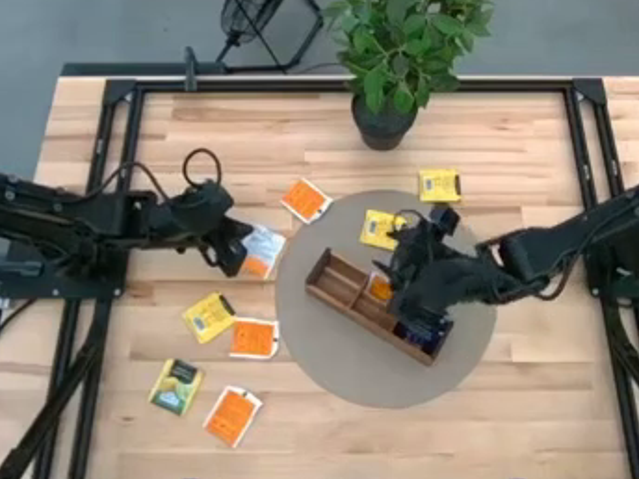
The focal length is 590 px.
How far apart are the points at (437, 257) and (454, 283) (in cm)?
9.7
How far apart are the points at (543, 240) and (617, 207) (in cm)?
9.5
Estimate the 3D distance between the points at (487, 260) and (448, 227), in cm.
12.5
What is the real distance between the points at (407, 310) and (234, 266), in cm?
27.6
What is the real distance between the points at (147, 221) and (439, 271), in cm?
42.0
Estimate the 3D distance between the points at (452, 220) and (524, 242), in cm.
15.0
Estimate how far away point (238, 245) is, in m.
0.919
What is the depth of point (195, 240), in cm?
92.6
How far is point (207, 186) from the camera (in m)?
0.939
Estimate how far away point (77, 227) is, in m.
0.815
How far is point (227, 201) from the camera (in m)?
0.925
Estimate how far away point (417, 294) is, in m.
0.853
